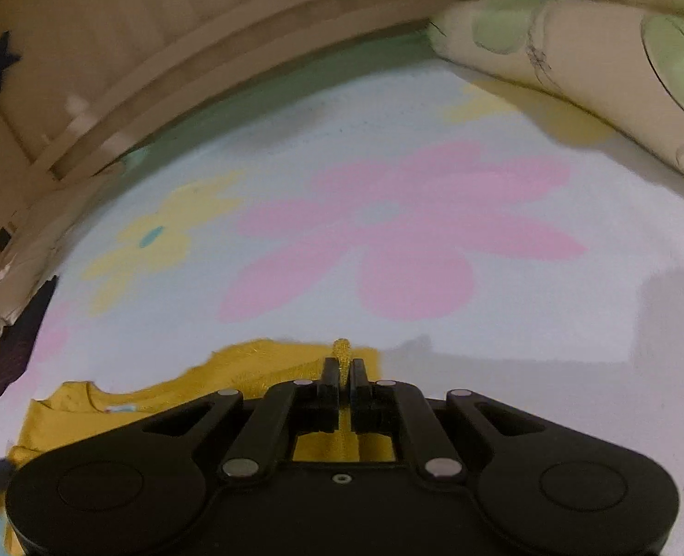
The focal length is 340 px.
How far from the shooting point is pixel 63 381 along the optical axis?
0.294m

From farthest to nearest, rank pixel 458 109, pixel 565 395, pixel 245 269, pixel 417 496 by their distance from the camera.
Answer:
pixel 458 109 > pixel 245 269 > pixel 565 395 > pixel 417 496

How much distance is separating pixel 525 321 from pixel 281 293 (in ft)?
0.547

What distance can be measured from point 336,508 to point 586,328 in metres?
0.163

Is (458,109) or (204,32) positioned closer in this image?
(458,109)

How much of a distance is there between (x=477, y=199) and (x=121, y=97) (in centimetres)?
103.8

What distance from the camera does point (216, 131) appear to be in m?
0.679

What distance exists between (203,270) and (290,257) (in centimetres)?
10.1

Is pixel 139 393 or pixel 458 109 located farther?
pixel 458 109

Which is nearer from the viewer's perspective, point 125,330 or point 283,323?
point 283,323

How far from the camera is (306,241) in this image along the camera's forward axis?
0.282 meters

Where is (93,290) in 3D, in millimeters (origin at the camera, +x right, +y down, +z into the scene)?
(-364, 14, 411)

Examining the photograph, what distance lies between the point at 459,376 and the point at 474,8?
522 mm

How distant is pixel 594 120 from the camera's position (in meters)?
0.257

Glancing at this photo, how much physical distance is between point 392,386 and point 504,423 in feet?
0.115

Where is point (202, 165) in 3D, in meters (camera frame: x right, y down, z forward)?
(-0.246, -0.200, 0.553)

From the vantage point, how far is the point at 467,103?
36.1 cm

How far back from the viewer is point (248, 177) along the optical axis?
1.396 ft

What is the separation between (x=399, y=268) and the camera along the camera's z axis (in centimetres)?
22.4

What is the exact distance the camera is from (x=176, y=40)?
712 millimetres

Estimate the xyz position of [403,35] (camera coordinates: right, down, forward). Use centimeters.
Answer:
(15.7, -63.5, 72.9)

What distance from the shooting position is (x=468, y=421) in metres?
0.071

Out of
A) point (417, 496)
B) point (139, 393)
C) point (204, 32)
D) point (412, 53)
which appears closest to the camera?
point (417, 496)
